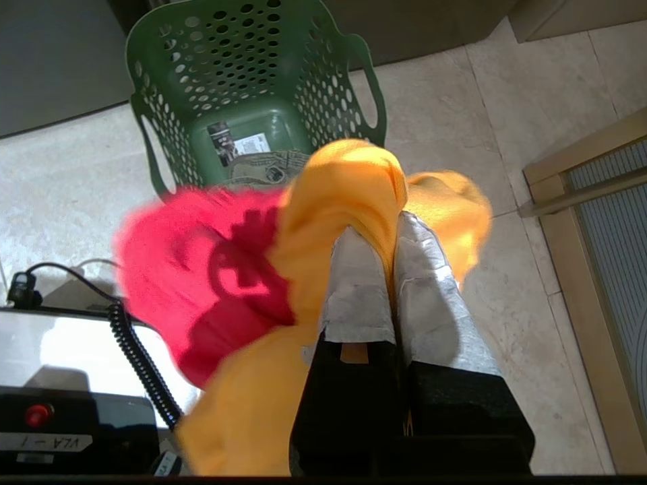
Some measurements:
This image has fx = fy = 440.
By my estimate, the spot at pixel (134, 366) is 57.0 centimetres from the camera.
Measured from the camera, the spot at pixel (145, 44) is 59.2 centimetres away.
The spot at pixel (157, 395) lies at a distance from the spot at pixel (447, 44) of about 86.8 centimetres.
The spot at pixel (157, 395) is at a depth of 57.6 centimetres.
Between the spot at pixel (524, 135) and the spot at pixel (75, 422), the more distant from the lens is the spot at pixel (524, 135).
Along the camera's viewing axis, the spot at pixel (447, 44) is 92.8 centimetres out.
The distance from the camera to the spot at pixel (521, 42) comes out to 98.5 centimetres.
